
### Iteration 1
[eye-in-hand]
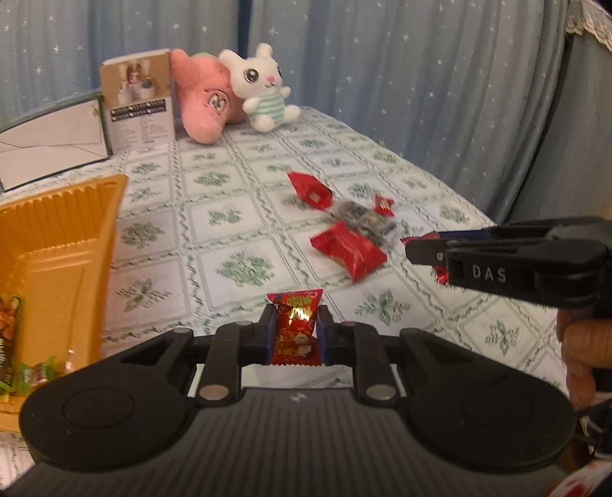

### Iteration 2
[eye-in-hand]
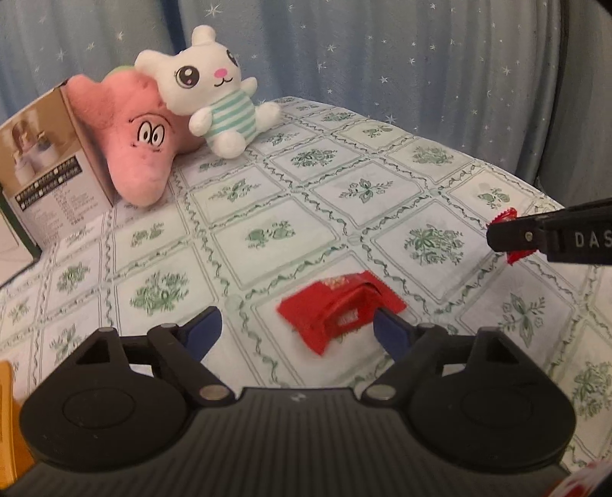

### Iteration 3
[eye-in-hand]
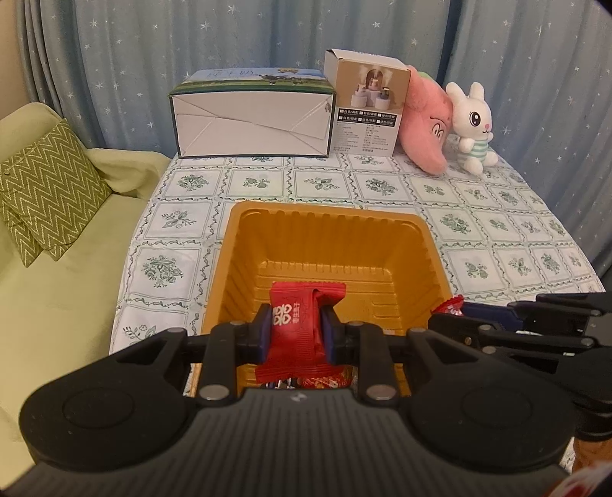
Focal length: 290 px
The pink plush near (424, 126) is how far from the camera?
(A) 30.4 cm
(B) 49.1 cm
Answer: (B) 49.1 cm
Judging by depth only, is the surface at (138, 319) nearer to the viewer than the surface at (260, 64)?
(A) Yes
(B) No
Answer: (A) Yes
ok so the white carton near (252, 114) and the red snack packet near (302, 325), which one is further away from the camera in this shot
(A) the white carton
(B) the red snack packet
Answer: (A) the white carton
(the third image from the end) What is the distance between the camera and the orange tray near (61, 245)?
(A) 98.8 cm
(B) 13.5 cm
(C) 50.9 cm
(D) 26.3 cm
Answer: (D) 26.3 cm
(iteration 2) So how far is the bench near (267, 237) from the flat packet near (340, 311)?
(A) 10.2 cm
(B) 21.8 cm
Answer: (A) 10.2 cm
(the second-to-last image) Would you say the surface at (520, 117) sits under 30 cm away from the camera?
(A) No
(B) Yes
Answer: (A) No
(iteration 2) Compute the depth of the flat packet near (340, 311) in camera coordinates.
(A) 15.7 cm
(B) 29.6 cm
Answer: (A) 15.7 cm
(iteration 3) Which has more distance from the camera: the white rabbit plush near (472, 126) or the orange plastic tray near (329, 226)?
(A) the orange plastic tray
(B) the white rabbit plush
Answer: (B) the white rabbit plush
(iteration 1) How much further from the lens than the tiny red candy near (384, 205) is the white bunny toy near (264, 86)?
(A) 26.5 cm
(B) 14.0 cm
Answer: (B) 14.0 cm
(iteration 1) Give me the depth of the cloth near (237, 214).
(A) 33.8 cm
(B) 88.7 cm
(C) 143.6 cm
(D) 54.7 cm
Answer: (A) 33.8 cm
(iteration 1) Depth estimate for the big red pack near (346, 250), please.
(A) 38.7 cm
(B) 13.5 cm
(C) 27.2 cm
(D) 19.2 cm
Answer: (C) 27.2 cm
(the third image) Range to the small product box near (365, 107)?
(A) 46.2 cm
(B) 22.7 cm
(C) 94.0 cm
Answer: (A) 46.2 cm
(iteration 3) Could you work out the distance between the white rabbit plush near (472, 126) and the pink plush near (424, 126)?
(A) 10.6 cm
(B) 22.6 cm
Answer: (A) 10.6 cm
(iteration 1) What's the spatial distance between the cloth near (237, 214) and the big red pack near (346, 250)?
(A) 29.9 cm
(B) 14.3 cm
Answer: (B) 14.3 cm
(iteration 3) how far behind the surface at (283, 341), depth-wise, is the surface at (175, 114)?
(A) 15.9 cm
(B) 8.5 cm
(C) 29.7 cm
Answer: (C) 29.7 cm
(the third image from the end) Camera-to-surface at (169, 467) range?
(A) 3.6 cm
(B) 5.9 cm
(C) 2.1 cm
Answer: (A) 3.6 cm
